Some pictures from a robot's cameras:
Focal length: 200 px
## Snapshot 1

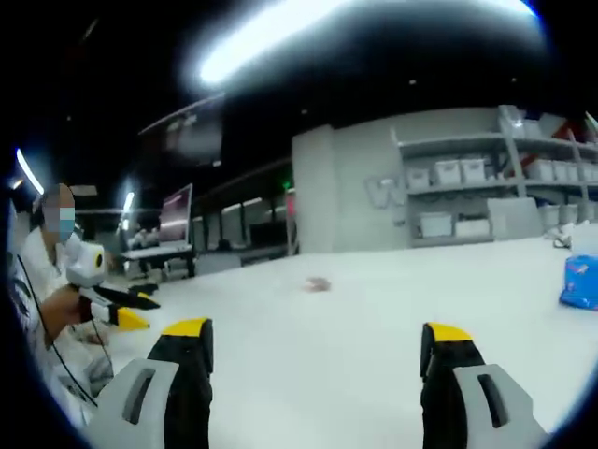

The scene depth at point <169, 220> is 741 millimeters.
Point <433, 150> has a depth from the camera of 2213 millimeters.
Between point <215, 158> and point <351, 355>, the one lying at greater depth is point <215, 158>.
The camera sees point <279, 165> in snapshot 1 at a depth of 3810 millimeters.
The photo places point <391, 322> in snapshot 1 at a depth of 253 millimeters.
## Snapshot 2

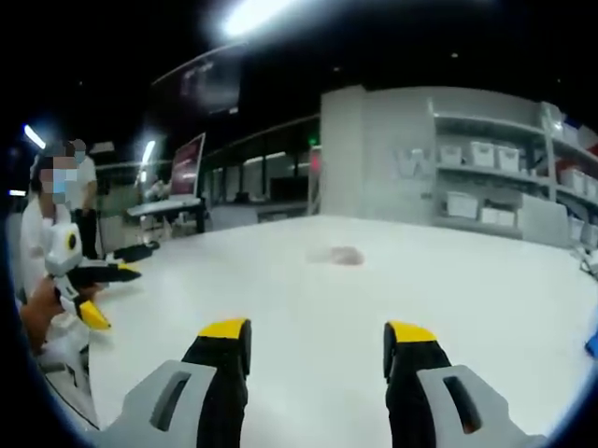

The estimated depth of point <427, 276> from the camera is 339 millimeters.
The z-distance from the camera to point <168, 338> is 158 millimeters.
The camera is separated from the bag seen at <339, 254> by 496 millimeters.
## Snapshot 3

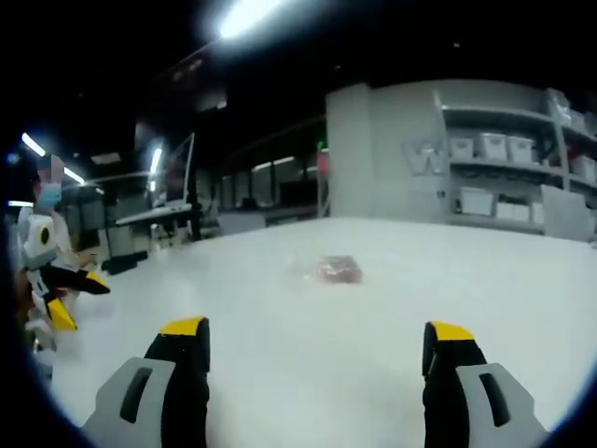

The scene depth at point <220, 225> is 2800 millimeters.
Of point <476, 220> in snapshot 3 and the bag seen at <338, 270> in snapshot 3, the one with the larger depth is point <476, 220> in snapshot 3.
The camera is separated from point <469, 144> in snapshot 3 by 1593 millimeters.
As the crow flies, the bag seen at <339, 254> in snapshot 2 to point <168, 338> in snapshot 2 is 418 millimeters.
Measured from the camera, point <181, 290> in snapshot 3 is 265 millimeters away.
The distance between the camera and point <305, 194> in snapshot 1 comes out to 3375 millimeters.
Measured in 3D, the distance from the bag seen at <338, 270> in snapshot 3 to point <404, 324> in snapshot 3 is 139 millimeters.
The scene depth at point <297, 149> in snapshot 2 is 3480 millimeters.
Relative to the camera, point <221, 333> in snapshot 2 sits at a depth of 85 millimeters.
